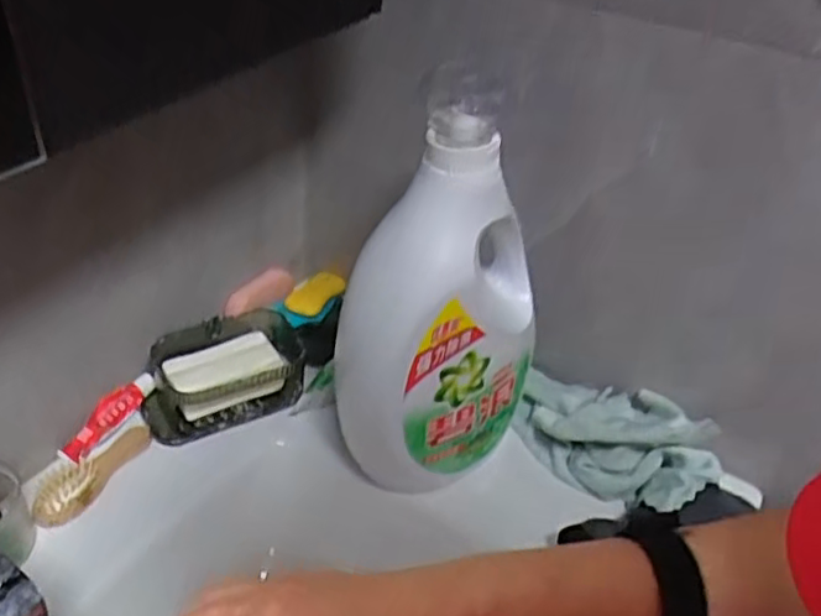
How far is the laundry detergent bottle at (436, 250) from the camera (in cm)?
60.8
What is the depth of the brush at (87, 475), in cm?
68.1
